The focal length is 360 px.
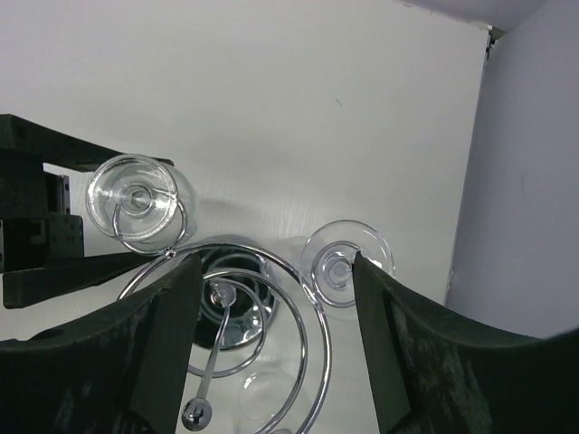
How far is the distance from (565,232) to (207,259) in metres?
0.41

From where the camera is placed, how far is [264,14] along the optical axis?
49.7 centimetres

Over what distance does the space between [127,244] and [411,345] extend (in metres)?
0.20

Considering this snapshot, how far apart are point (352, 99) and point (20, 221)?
418 millimetres

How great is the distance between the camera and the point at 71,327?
8.1 cm

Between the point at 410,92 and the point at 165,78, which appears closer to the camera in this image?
the point at 165,78

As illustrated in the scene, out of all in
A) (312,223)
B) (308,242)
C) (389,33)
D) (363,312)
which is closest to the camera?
(363,312)

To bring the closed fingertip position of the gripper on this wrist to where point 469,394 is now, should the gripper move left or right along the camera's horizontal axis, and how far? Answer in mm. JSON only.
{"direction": "right", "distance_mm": 34}

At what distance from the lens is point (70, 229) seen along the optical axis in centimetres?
27.6

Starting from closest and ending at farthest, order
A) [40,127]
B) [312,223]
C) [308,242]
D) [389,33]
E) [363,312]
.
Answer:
1. [363,312]
2. [40,127]
3. [308,242]
4. [312,223]
5. [389,33]

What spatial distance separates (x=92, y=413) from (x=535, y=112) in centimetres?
55.8

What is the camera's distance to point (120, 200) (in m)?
0.23

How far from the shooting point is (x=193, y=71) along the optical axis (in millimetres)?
478

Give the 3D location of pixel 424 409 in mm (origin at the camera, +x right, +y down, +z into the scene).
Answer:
(27, 38, 71)

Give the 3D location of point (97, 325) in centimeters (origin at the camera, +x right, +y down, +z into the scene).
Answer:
(-4.5, 2.5, 8.2)

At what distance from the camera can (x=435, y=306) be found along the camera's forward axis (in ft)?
0.30

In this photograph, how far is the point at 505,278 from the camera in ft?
1.45

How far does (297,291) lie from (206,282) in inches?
4.68

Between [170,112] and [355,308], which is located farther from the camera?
[170,112]

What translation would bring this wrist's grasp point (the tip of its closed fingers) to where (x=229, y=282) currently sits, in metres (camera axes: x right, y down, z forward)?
(-0.072, 0.060, 0.294)

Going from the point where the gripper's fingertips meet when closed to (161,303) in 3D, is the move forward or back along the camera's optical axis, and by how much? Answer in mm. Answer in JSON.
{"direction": "back", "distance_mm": 47}

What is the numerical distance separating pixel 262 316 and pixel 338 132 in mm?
270

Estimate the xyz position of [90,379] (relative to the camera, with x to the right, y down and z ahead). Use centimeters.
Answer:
(-3.8, 3.0, 6.6)

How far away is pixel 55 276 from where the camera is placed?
226 millimetres

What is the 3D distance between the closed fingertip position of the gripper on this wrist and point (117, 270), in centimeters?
16.9

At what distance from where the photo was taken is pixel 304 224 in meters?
0.48
